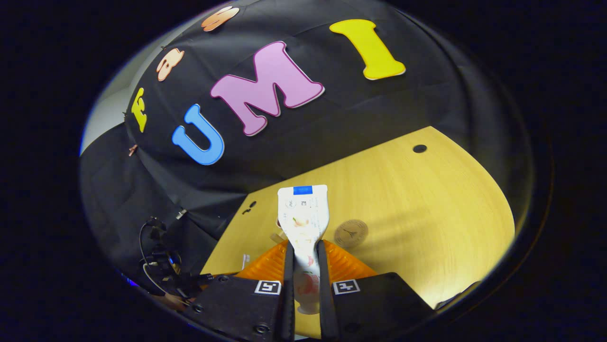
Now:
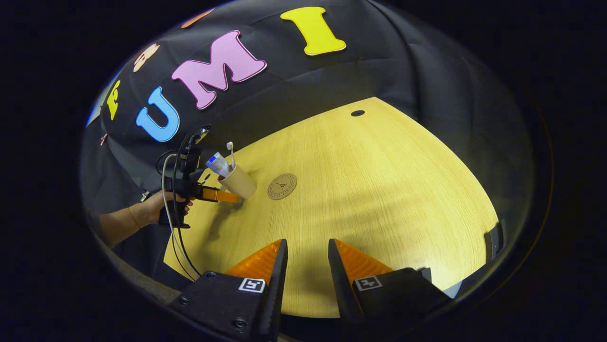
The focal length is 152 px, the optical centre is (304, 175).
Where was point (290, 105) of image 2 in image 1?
[349, 135]
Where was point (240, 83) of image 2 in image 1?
[295, 109]
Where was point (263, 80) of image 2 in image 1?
[319, 107]
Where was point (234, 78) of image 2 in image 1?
[287, 102]
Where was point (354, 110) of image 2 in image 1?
[415, 145]
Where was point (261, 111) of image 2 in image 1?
[317, 141]
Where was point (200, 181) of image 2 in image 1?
[244, 208]
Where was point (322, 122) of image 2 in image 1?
[383, 157]
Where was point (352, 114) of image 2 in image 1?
[414, 149]
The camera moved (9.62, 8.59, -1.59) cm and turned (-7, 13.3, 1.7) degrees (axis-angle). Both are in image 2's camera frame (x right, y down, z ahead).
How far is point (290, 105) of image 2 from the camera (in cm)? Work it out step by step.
In image 1: (349, 135)
Lens distortion: too large to triangulate
Depth by eye: about 58.2 cm
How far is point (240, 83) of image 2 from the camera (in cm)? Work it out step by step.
In image 1: (295, 109)
Lens distortion: too large to triangulate
Depth by eye: about 46.4 cm
